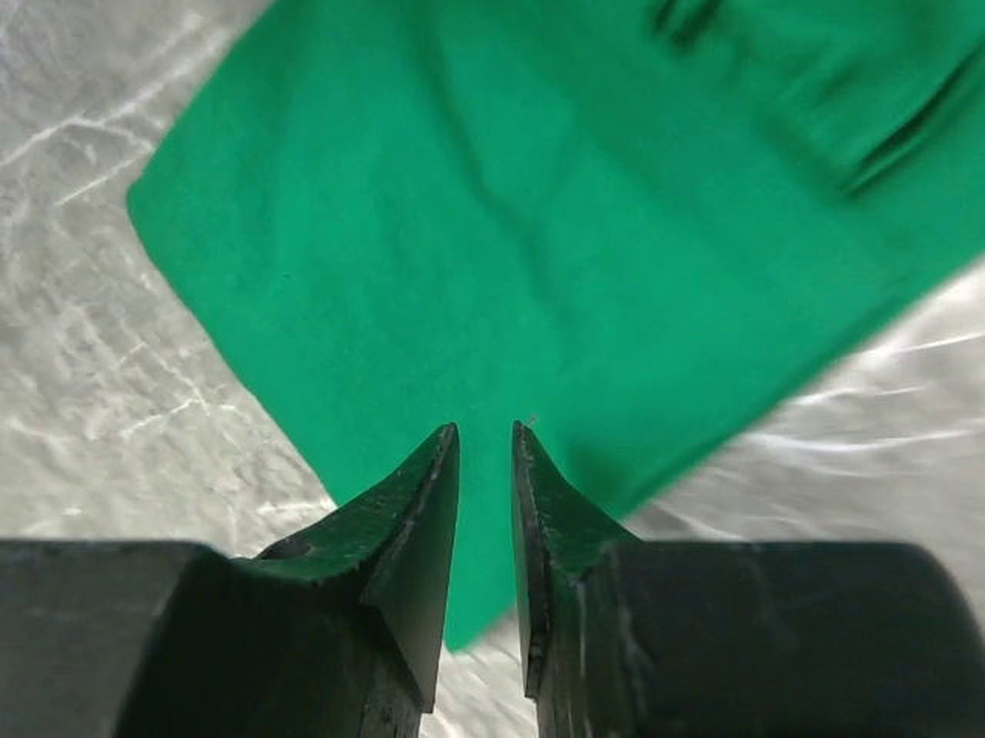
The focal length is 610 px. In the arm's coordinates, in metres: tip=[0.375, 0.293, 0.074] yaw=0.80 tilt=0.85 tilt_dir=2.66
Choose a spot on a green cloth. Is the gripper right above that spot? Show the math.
Green cloth: at (587, 219)
Where the gripper would land: (533, 414)
Error right in the picture ≈ 0.017 m
Error up in the picture ≈ 0.060 m
Picture right, in the arm's axes = (cos(yaw), sin(yaw)) = (cos(0.80), sin(0.80)) = (0.697, 0.717)
Picture up, in the arm's axes = (-sin(yaw), cos(yaw)) = (-0.717, 0.697)
Move = error right * picture right + error up * picture up = 0.017 * (0.697, 0.717) + 0.060 * (-0.717, 0.697) = (-0.031, 0.054) m
New position = tip + move = (0.375, 0.293) + (-0.031, 0.054) = (0.344, 0.347) m
Length of the move = sqrt((-0.031)^2 + 0.054^2) = 0.062 m
Lined up (within 0.02 m)? 0.062 >= 0.02, so no
